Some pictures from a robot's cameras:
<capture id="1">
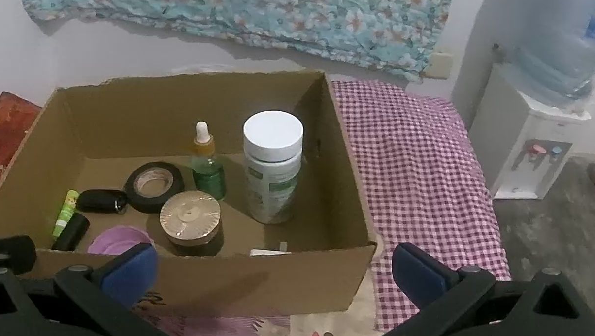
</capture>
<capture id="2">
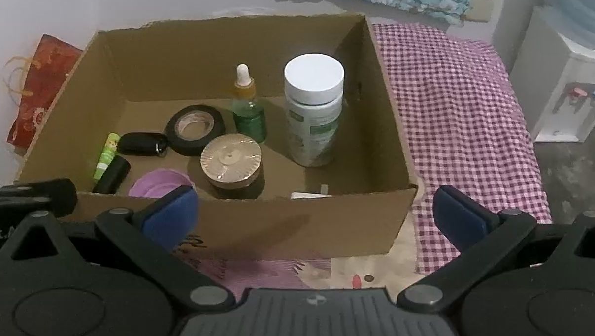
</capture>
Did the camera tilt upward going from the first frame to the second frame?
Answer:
no
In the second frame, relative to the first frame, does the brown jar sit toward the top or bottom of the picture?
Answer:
top
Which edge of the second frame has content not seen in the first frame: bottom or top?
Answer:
bottom
